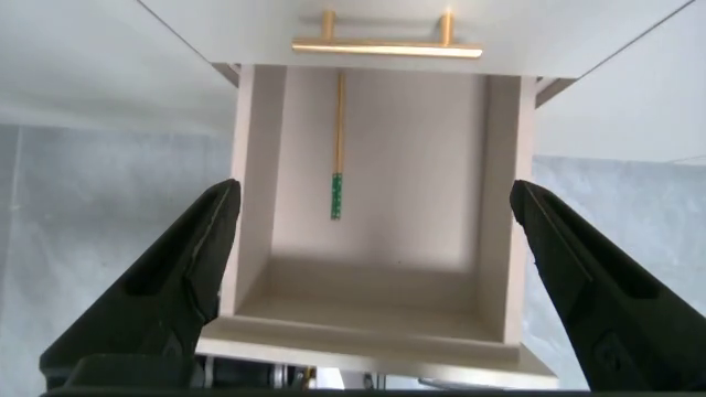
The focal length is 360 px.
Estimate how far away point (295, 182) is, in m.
0.58
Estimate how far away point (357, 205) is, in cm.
58.2
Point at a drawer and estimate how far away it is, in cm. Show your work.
Position in the image: (545, 38)
Edge pixels: (183, 39), (633, 39)
Size in the image = 633 - 183 = 450 px
Physical size ≈ 36.8 cm
Distance from the camera = focal length × physical size / size in the image = 360 × 36.8 / 450 = 29.4 cm
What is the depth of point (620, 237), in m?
0.88
